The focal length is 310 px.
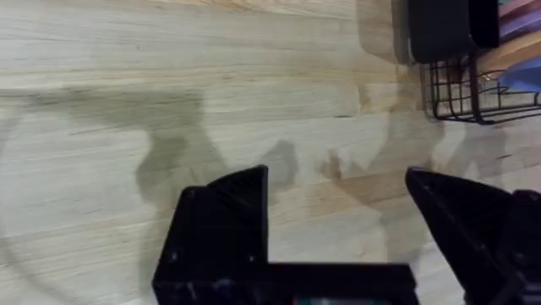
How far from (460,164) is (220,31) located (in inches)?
18.90

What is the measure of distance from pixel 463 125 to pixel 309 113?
1.081 feet

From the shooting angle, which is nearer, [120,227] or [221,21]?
[120,227]

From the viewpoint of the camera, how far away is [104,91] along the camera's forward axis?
0.320 m

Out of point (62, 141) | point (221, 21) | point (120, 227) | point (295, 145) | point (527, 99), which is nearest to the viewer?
point (62, 141)

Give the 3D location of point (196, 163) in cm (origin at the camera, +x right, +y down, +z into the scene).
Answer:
(-8.4, 1.0, 36.1)

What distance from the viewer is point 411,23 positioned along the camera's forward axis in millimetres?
443

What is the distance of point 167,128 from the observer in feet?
1.139

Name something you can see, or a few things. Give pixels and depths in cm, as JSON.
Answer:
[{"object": "bare table", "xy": [170, 77], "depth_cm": 34.7}]

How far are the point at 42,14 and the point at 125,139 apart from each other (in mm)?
139

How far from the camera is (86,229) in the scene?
1.038 ft

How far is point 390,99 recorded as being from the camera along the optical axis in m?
0.486

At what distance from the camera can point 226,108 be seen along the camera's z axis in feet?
1.229

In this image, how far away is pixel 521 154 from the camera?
0.643 meters

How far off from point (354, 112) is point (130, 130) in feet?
1.003

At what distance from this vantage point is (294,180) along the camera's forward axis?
41.8 cm

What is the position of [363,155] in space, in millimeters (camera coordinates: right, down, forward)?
(144, 0, 466)

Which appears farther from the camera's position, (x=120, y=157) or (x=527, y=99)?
(x=527, y=99)
